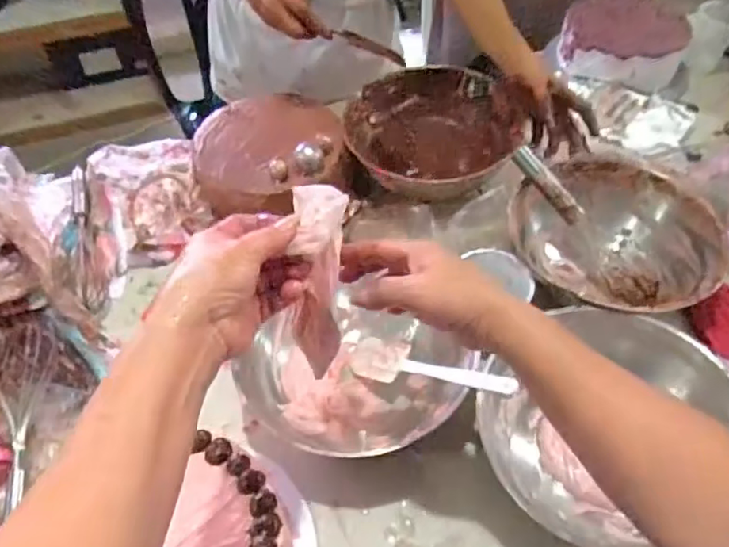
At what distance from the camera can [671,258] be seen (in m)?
0.71

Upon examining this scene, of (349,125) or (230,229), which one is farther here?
(349,125)

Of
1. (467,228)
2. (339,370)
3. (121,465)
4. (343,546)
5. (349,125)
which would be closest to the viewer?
(121,465)

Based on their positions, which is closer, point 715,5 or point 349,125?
point 349,125

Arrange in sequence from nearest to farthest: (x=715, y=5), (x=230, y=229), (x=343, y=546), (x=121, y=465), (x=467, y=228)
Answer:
(x=121, y=465) → (x=230, y=229) → (x=343, y=546) → (x=467, y=228) → (x=715, y=5)

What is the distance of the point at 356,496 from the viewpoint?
1.922 ft

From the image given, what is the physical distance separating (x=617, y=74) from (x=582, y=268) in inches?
15.53

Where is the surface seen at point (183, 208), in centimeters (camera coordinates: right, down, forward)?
(-25.1, -9.0, 83.5)

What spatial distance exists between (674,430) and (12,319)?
660mm

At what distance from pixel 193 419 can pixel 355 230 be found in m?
0.45

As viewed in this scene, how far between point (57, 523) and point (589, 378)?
0.28 metres

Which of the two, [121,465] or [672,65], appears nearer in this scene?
[121,465]

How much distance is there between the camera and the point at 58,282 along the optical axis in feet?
2.29

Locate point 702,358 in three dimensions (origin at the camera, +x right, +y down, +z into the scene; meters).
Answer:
(0.319, 0.080, 0.543)

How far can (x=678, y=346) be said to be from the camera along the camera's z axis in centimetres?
55.5

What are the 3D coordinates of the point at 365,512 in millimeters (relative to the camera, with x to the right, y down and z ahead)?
(2, 230, 569)

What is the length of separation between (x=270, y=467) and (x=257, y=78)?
0.60 meters

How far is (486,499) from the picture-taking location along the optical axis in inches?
21.65

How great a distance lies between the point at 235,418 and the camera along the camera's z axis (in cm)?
64.0

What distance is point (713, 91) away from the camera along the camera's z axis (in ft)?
3.13

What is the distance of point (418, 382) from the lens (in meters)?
0.65

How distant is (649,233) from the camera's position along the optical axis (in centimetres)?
71.6

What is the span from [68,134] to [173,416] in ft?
6.47
